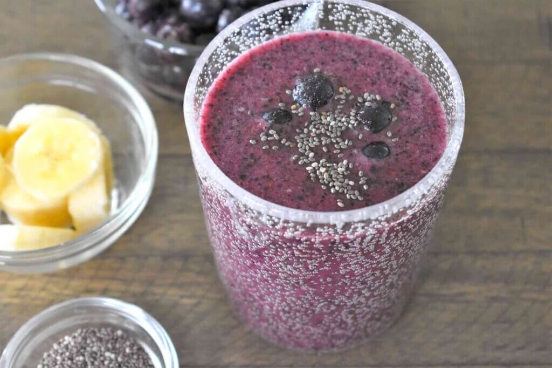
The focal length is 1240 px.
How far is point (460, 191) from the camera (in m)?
0.453
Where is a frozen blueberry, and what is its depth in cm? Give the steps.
Pixel: (314, 90)
Opposite edges: (293, 93), (332, 88)
Apparent size = √((332 − 293)² + (93 − 88)²) = 39 px
Actual size ≈ 1.2 cm
Distance = focal length × actual size ÷ apparent size = 1240 × 1.2 ÷ 39 = 38.2 cm
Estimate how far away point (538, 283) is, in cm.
43.2
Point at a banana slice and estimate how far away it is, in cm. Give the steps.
Pixel: (45, 113)
Opposite edges: (13, 116), (97, 125)
Apparent size = √((97 − 13)² + (125 − 116)²) = 84 px
Actual size ≈ 3.1 cm
Distance = focal length × actual size ÷ apparent size = 1240 × 3.1 ÷ 84 = 45.8 cm
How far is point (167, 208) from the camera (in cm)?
45.4
